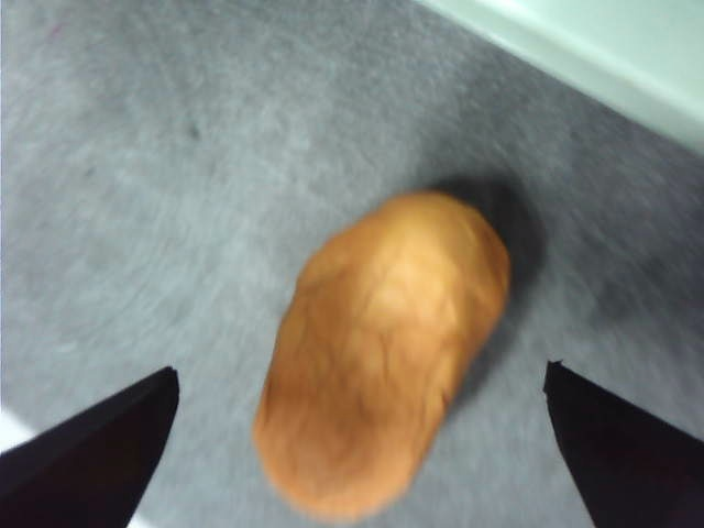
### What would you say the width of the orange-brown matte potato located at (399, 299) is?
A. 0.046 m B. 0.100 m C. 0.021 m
A.

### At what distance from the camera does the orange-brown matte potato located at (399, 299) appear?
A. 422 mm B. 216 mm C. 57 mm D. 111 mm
D.

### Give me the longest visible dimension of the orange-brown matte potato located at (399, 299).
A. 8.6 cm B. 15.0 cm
A.

